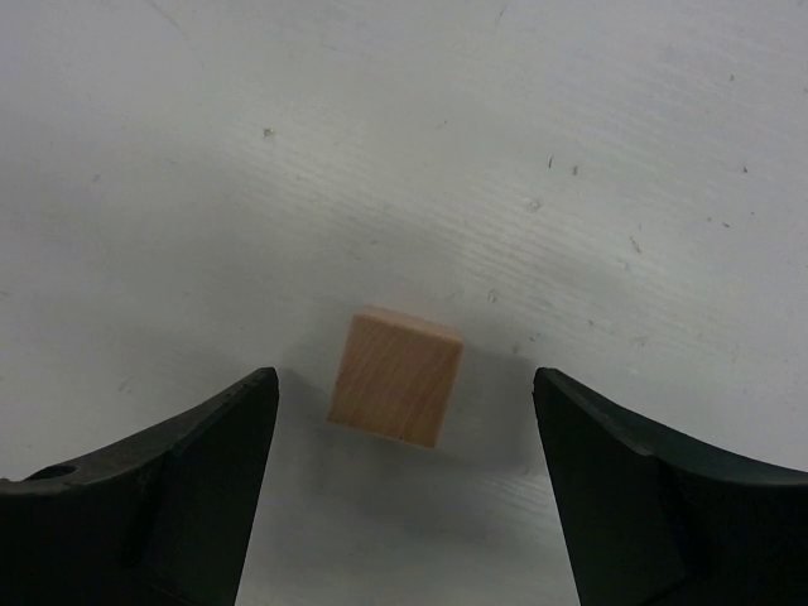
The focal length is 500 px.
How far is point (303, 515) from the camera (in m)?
0.164
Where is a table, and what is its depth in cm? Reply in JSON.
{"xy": [530, 114], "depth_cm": 15.4}
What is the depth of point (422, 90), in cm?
15.4
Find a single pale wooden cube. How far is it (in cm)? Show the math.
Pixel: (395, 376)
Edges: (341, 360), (451, 391)
Size in the image = √((451 − 341)² + (391 − 360)²) = 114 px
True size ≈ 3.2 cm
Distance from the camera = focal length × true size ÷ size in the image = 500 × 3.2 ÷ 114 = 14.0 cm
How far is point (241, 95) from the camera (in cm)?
15.5
